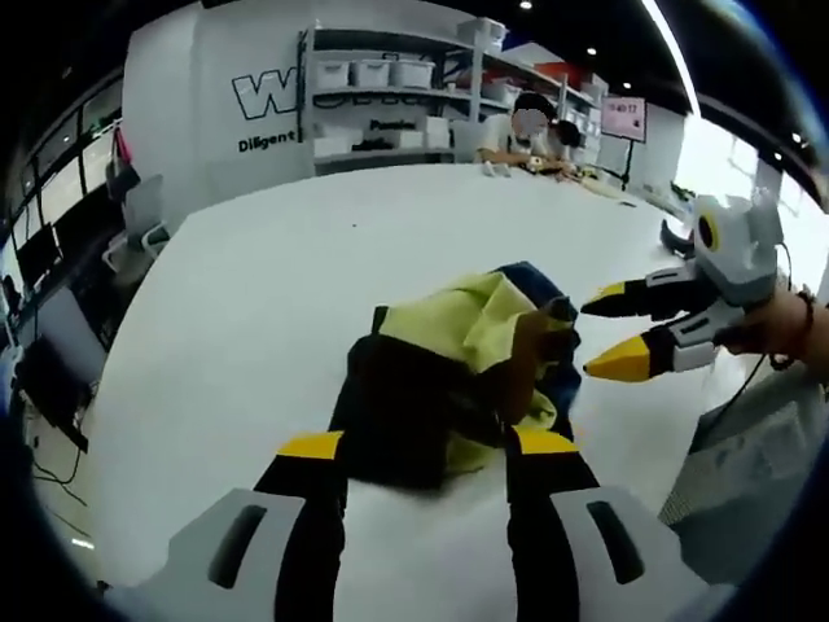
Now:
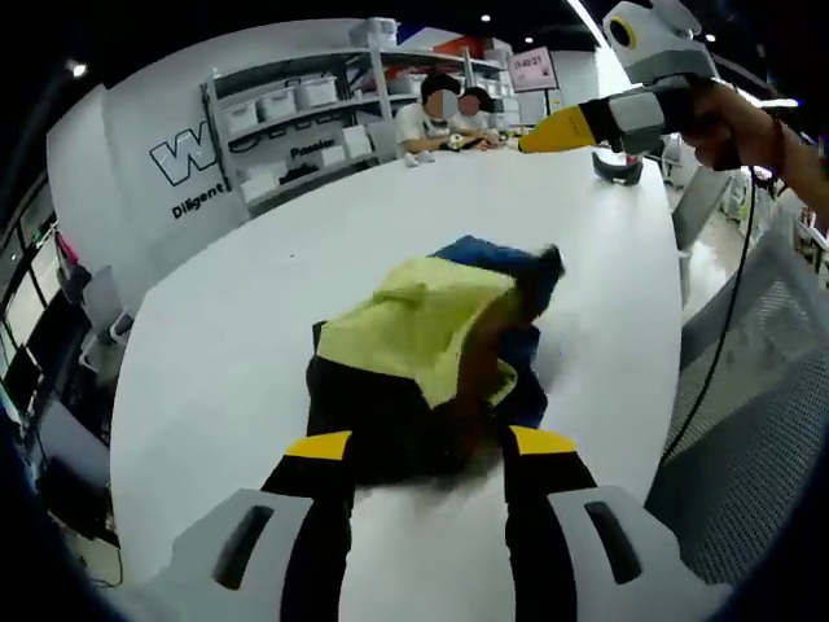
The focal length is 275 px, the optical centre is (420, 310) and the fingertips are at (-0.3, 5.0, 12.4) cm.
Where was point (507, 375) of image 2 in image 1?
[544, 410]
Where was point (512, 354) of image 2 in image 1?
[551, 390]
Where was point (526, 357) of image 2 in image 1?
[565, 400]
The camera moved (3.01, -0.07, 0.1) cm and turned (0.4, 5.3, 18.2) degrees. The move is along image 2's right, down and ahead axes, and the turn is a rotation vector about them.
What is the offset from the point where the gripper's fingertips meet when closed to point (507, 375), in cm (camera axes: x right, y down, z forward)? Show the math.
Same point in image 1: (544, 410)
Lens distortion: too large to triangulate
Depth by eye ~ 19.0 cm
Right of the camera ~ 6.3 cm
Down from the camera ~ 4.7 cm
Offset = (right, down, depth) - fingertips = (6.3, 4.7, 19.0) - (-0.3, 5.0, 12.4) = (6.6, -0.3, 6.6) cm
Between the fingers? no
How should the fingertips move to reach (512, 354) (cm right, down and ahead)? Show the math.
Same point in image 1: (551, 390)
Lens distortion: too large to triangulate
Depth by eye ~ 21.0 cm
Right of the camera ~ 7.3 cm
Down from the camera ~ 3.5 cm
Offset = (right, down, depth) - fingertips = (7.3, 3.5, 21.0) - (-0.3, 5.0, 12.4) = (7.6, -1.5, 8.6) cm
Between the fingers? no
